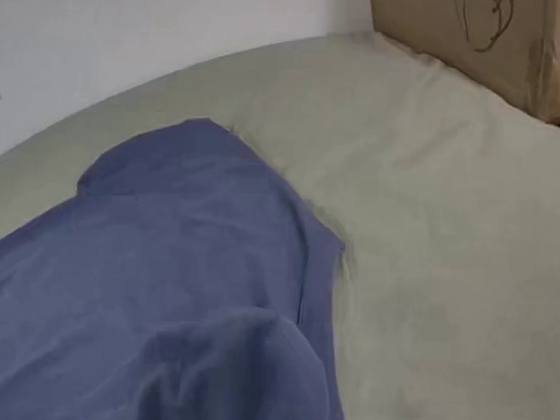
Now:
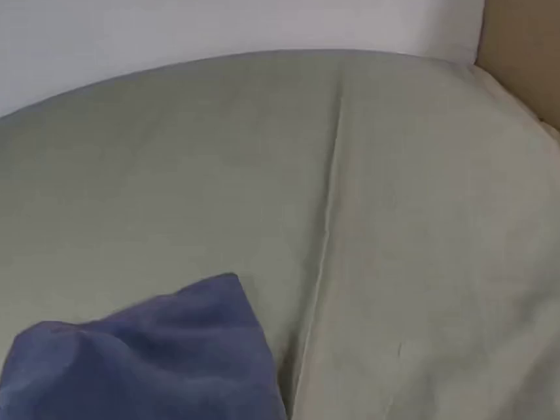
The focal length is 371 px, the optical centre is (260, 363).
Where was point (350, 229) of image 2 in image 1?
[249, 129]
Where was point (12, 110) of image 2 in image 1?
[24, 139]
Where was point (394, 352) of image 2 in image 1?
[267, 163]
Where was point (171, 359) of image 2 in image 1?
[154, 190]
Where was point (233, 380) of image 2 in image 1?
[184, 186]
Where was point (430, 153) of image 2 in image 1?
[308, 87]
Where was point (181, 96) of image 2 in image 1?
[152, 99]
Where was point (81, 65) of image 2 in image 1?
[74, 95]
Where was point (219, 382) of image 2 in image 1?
[177, 188]
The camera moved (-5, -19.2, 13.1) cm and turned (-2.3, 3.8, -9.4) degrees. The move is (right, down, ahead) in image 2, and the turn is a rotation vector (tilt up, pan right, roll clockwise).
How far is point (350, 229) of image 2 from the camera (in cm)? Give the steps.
Match in image 1: (249, 129)
Lens distortion: too large to triangulate
Depth by eye ≈ 22.3 cm
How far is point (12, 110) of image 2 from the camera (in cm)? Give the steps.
Match in image 1: (24, 139)
Lens distortion: too large to triangulate
Depth by eye ≈ 52.4 cm
